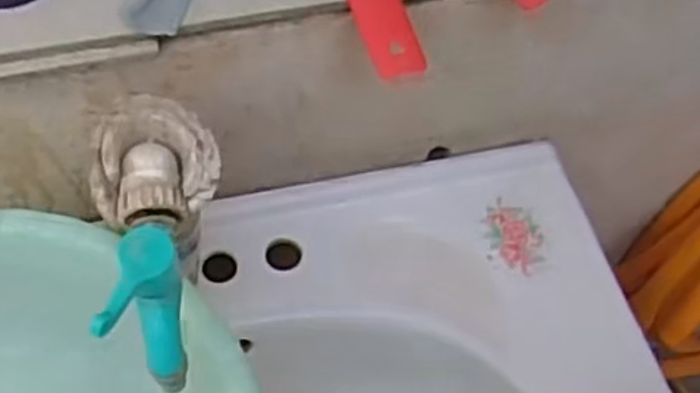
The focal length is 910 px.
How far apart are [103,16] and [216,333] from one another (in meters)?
0.204

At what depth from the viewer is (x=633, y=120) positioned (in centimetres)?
78.7

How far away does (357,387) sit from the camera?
68.1 centimetres

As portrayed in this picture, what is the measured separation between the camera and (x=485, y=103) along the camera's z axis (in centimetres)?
71.3

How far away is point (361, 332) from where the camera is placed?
2.277 feet

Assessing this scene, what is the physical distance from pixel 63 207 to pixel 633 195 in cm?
55.8

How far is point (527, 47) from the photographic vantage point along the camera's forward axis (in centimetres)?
65.7

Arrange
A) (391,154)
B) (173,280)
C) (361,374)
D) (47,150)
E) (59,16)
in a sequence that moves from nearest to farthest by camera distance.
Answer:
1. (173,280)
2. (59,16)
3. (47,150)
4. (361,374)
5. (391,154)

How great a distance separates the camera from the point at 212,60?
578 mm

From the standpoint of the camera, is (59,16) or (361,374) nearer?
(59,16)

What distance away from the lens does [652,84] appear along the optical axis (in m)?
0.739

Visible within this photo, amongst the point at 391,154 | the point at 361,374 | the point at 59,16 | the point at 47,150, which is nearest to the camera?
the point at 59,16

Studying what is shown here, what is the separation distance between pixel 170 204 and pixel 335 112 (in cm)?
19.9

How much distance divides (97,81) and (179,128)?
0.229 feet

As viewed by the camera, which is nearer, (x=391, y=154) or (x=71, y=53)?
(x=71, y=53)

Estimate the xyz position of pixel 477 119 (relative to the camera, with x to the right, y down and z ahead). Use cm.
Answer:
(10.2, -6.2, 73.7)

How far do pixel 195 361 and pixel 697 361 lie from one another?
2.794ft

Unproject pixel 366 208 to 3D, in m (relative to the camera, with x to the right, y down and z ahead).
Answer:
(0.012, 0.010, 0.730)

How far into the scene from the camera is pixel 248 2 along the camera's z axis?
555 millimetres

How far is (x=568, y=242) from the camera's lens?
0.738 meters

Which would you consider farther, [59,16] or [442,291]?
[442,291]

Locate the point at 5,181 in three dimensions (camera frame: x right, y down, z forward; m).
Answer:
(-0.240, -0.011, 0.620)

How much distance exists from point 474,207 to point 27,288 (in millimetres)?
353
